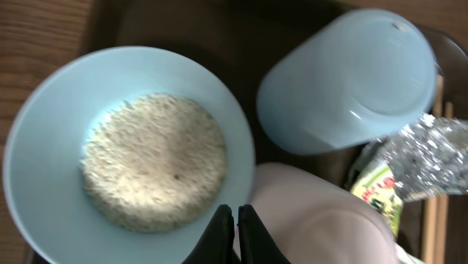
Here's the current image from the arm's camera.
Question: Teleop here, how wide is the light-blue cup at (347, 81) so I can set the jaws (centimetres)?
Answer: approx. 5.6 centimetres

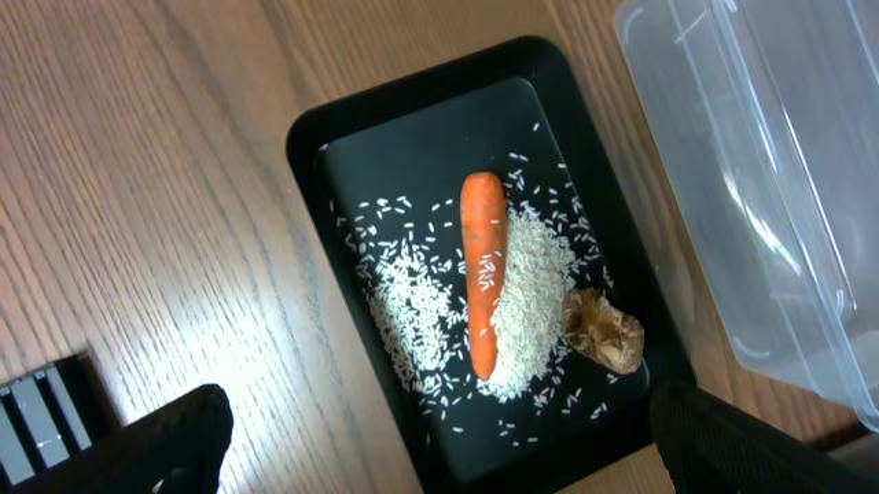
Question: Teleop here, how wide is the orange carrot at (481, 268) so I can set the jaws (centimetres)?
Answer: approx. 2.5 centimetres

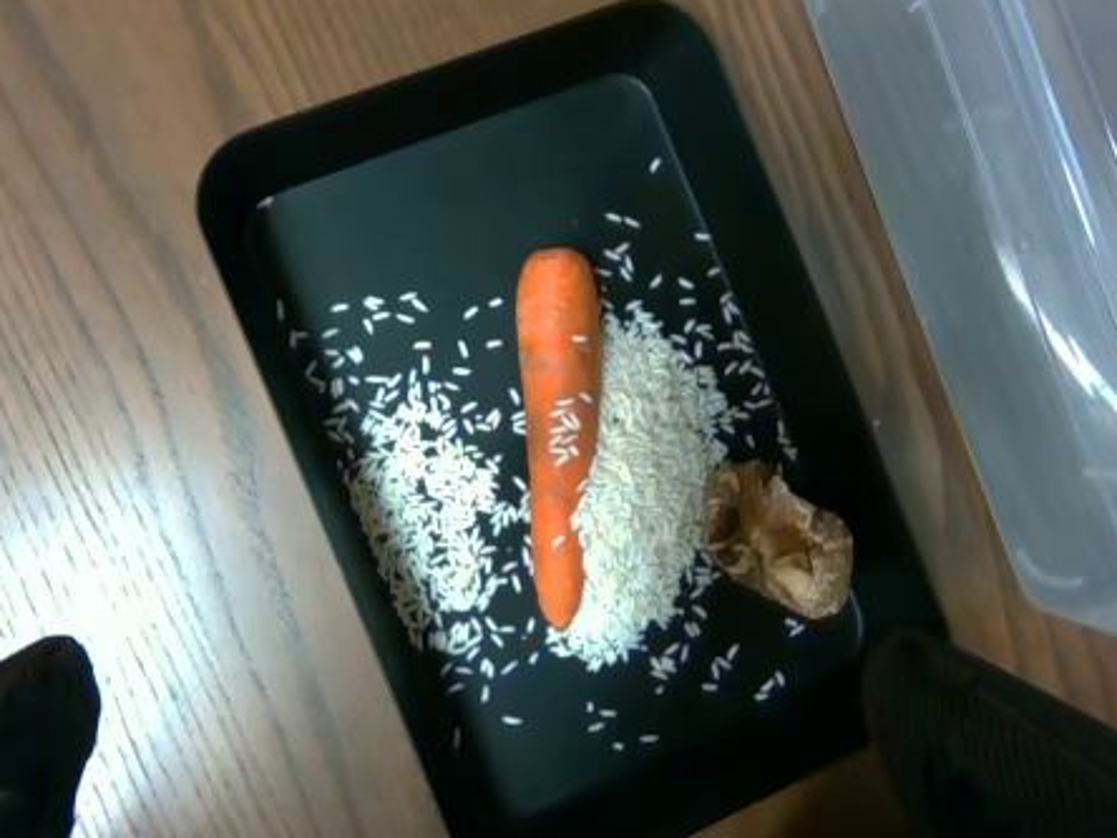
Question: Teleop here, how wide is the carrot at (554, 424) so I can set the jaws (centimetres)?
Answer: approx. 2.4 centimetres

